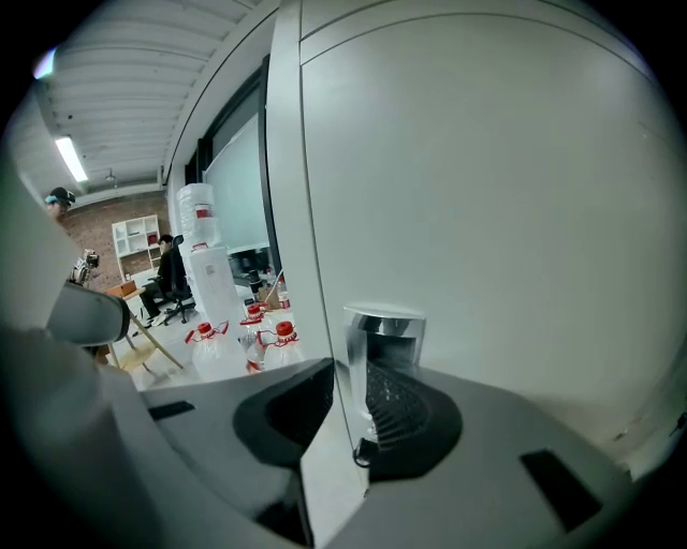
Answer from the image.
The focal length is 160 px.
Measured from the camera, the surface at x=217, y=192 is 150.5 cm away.
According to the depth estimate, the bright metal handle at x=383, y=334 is 8.5 cm from the camera.
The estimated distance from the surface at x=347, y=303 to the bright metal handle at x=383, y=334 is 2.7 cm.
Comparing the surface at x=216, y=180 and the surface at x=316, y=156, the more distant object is the surface at x=216, y=180.
